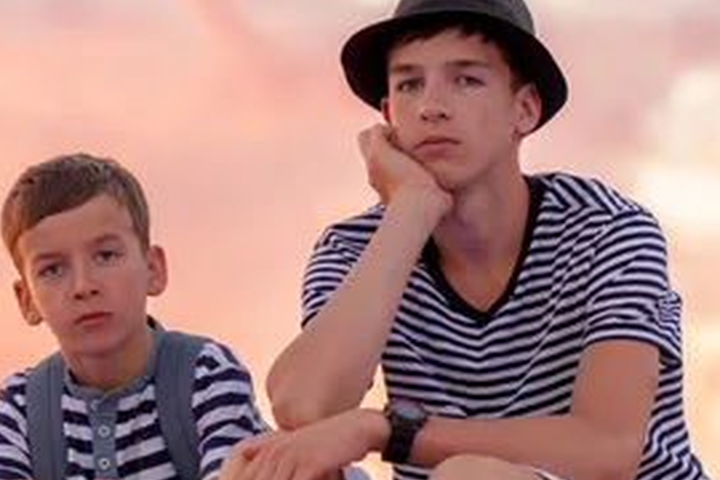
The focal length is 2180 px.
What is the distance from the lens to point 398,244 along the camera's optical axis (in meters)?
5.79

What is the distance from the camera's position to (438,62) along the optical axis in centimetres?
606

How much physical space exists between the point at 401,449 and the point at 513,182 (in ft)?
3.40

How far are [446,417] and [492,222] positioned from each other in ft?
2.19

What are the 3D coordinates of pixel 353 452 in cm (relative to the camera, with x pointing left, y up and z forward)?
(2, -52, 539)

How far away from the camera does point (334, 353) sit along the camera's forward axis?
5.60 m

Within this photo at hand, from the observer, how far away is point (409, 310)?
20.4 ft

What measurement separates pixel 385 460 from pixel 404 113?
1.07 meters

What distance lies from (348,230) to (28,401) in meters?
1.05

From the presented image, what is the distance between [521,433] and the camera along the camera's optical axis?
550 centimetres

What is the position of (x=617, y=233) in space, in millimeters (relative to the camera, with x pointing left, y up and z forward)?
(-707, 18, 6049)

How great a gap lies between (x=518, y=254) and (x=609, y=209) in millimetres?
283

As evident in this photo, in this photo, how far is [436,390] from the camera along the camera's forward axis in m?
6.14

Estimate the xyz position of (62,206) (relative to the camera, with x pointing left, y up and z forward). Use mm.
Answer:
(824, 92, 6028)

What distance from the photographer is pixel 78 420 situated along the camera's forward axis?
6111 mm

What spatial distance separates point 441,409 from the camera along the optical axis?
20.1ft

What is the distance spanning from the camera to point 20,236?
610 centimetres

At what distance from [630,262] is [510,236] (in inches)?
16.1
